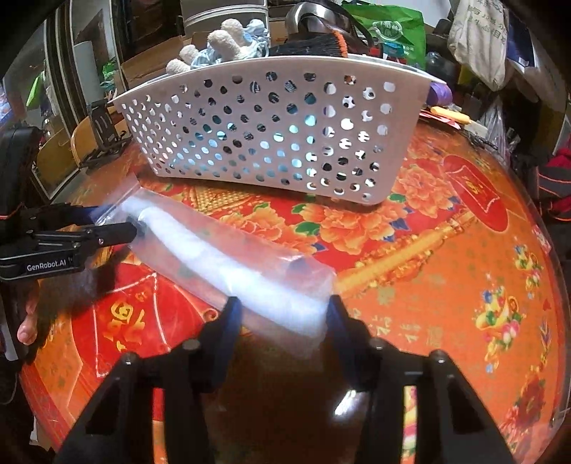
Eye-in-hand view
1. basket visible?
Yes.
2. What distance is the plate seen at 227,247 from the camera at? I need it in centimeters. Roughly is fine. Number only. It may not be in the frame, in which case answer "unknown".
unknown
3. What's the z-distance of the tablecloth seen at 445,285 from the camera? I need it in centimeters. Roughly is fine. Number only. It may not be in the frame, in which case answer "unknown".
13
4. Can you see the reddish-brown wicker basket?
No.
